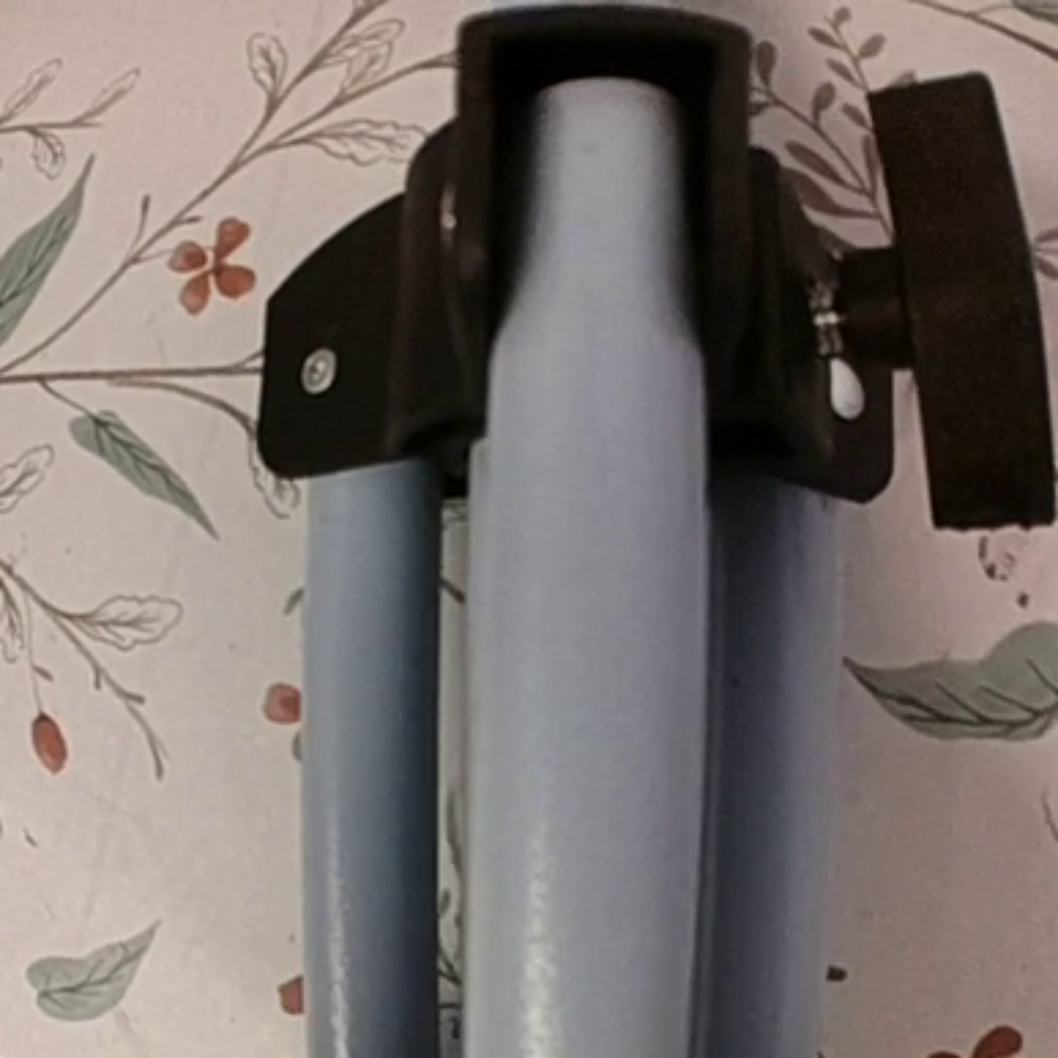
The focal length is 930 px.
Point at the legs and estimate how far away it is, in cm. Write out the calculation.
Pixel: (583, 821)
Opposite edges: (470, 696), (707, 698)
Size in pixels = sqrt((707 - 470)**2 + (698 - 696)**2) = 237 px
Real size ~ 1.3 cm
Distance from the camera = focal length * real size / size in pixels = 930 * 1.3 / 237 = 5.1 cm
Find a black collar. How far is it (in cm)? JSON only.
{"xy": [384, 351], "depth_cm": 7.6}
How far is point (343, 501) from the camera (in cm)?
8.2
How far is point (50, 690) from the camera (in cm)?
11.6
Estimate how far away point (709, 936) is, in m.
0.072
